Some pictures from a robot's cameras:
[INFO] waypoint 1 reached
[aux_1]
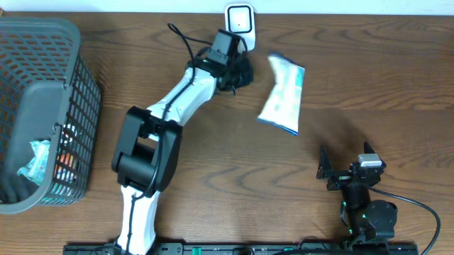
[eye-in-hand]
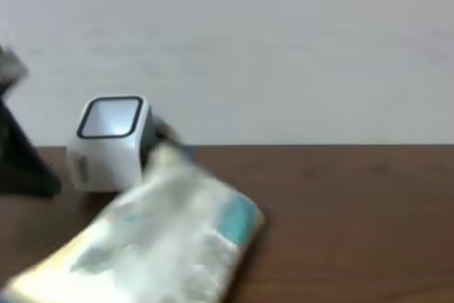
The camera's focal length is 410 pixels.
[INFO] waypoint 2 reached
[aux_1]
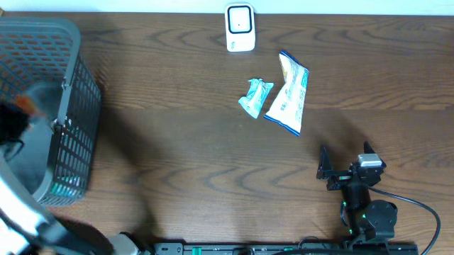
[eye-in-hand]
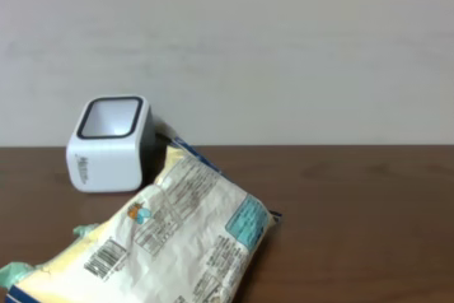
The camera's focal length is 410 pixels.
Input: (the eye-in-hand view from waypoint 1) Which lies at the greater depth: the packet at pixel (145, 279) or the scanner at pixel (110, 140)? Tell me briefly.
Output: The scanner, by depth.
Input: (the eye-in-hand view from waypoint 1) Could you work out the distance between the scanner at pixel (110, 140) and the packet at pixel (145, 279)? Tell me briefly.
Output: 273 mm or so.
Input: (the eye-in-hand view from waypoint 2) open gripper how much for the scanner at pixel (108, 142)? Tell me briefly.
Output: About 105 mm.
